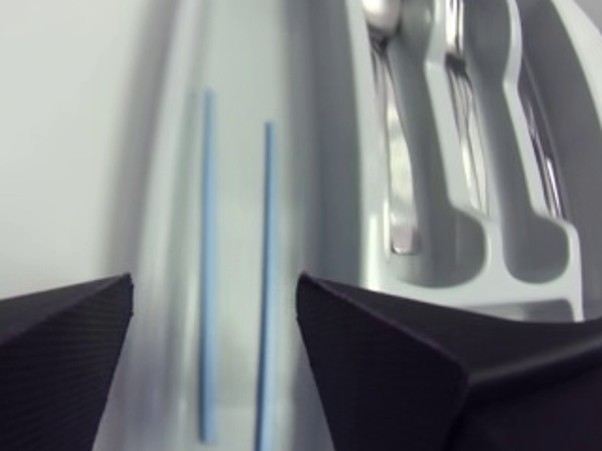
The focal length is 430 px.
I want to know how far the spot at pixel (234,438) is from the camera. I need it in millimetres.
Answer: 174 millimetres
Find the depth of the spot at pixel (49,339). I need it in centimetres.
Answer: 6.7 centimetres
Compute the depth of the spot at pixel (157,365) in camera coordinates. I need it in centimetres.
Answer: 13.8 centimetres
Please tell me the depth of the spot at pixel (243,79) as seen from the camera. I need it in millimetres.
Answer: 228 millimetres
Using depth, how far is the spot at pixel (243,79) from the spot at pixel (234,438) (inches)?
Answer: 7.3 inches
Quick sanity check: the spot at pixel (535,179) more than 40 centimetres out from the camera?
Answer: No
